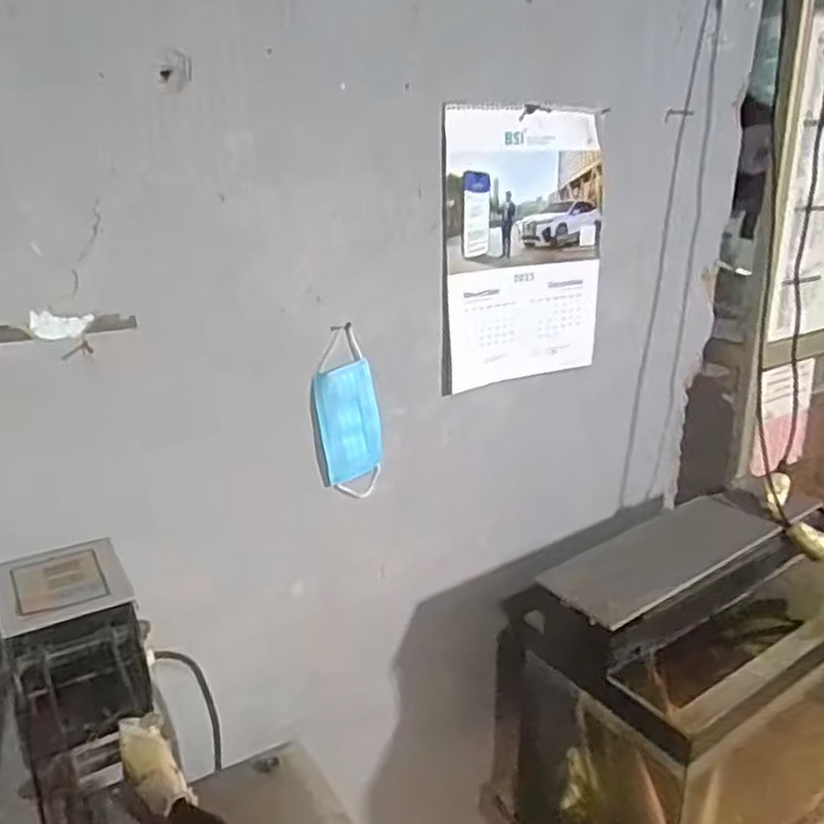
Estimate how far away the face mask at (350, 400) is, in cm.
105.6
